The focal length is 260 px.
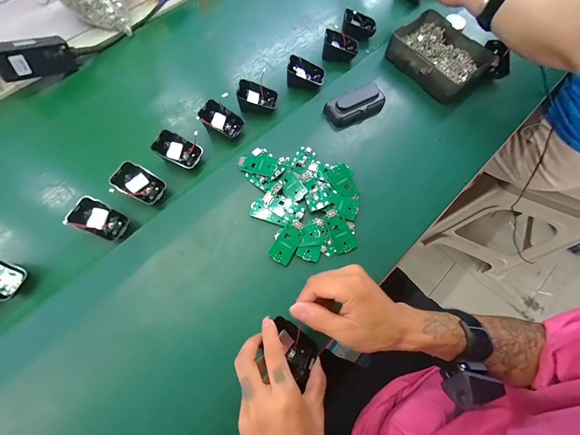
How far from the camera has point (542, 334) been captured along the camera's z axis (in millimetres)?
302

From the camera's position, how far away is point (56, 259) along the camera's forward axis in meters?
0.40

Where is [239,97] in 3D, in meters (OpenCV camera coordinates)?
(-0.085, -0.202, 0.434)

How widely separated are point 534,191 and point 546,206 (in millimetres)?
64

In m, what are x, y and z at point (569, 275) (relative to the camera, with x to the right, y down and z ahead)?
(1.185, 0.247, 1.094)

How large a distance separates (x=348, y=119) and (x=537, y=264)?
1.23 metres

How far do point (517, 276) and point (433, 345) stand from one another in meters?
1.15

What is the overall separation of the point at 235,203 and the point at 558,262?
1447 millimetres

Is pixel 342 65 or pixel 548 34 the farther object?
pixel 342 65

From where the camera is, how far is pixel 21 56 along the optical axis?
43.9 cm

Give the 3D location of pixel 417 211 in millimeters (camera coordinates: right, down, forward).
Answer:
(218, -11, 442)

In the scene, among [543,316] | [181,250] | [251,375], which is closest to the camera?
[251,375]

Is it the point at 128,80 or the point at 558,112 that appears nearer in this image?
the point at 558,112

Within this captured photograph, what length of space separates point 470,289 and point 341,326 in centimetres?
107.4

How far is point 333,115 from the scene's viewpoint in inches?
17.54

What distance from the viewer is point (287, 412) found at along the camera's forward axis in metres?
0.22

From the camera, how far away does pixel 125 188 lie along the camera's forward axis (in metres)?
0.38

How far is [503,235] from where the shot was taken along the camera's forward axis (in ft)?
3.74

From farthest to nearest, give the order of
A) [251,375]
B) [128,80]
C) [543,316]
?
[543,316], [128,80], [251,375]

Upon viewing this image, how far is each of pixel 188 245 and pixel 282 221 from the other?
140mm

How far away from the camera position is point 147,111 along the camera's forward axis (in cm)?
70.4

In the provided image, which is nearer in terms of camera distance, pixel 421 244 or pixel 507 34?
pixel 507 34

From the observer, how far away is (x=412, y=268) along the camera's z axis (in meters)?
1.08
